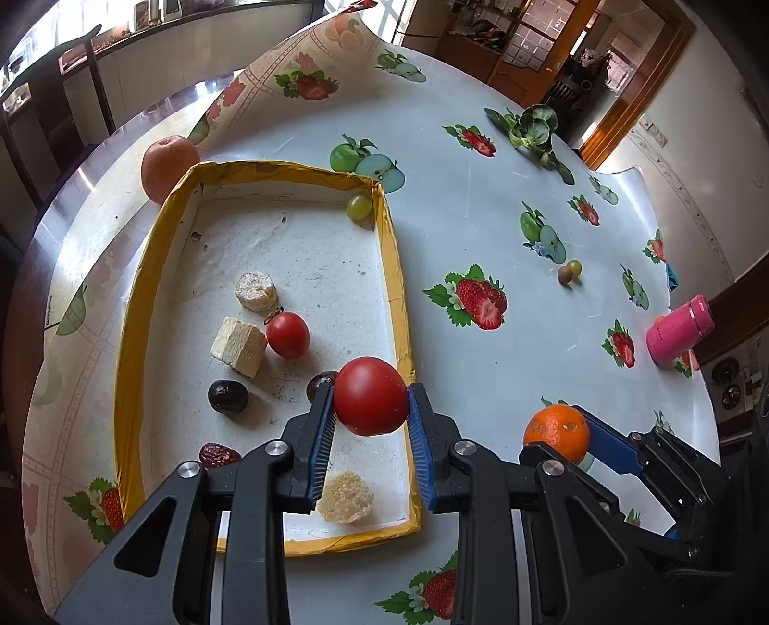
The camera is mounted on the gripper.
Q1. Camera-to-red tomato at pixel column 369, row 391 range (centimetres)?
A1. 10.5 centimetres

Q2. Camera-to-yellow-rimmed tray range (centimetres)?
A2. 25.9 centimetres

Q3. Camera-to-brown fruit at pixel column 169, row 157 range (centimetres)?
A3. 20.5 centimetres

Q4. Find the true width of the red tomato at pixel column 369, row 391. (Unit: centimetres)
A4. 2.8 centimetres

